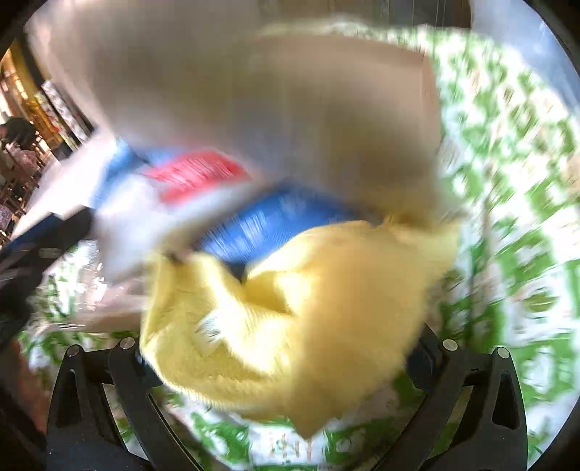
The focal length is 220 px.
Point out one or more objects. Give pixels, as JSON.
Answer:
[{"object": "yellow cloth", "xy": [290, 312]}]

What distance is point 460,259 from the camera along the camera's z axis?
0.135m

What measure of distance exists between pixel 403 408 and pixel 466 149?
0.220m

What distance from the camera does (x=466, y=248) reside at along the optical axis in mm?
138

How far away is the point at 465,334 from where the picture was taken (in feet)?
0.366

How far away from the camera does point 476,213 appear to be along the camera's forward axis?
0.458 feet

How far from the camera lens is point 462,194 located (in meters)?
0.154

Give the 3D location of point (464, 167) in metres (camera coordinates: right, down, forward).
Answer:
(0.160, -0.063, 0.149)

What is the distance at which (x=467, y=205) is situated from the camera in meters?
0.147

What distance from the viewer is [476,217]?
0.457ft

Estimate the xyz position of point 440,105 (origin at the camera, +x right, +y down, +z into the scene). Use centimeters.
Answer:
(16.6, -14.4, 16.9)

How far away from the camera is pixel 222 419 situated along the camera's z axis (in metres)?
0.102
